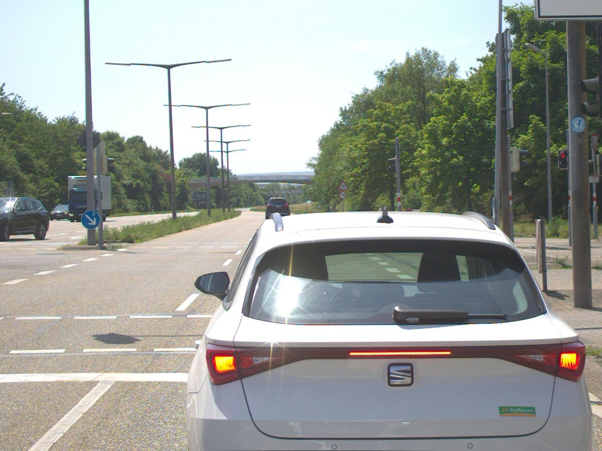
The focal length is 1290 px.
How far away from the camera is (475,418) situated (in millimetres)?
4722

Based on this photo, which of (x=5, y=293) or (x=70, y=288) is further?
(x=70, y=288)

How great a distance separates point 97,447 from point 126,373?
10.4 ft

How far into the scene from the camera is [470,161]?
63275mm

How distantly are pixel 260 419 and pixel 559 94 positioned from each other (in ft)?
154

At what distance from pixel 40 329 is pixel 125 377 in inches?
171

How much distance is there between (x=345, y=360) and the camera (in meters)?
4.78

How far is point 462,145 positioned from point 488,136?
178 centimetres

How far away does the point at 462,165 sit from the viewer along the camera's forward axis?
63327mm

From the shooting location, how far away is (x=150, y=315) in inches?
659

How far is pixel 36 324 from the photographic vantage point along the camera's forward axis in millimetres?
15647

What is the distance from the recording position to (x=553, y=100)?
199 feet

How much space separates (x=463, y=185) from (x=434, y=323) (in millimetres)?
62820

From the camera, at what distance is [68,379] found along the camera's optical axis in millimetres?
10854

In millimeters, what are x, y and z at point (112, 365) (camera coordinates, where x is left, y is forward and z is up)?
(1710, 11730, -1267)

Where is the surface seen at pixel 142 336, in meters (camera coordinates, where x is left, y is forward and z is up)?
(1.76, 14.30, -1.22)

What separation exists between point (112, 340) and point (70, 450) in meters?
5.98

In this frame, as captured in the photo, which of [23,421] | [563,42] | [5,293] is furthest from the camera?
[563,42]

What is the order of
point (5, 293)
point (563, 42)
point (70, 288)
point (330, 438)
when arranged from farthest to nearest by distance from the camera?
point (563, 42)
point (70, 288)
point (5, 293)
point (330, 438)

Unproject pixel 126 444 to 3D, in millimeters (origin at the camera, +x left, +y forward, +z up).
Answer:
(1083, 8017, -1351)

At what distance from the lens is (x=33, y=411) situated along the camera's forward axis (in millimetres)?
9207

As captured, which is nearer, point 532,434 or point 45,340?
point 532,434

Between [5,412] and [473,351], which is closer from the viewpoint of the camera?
[473,351]
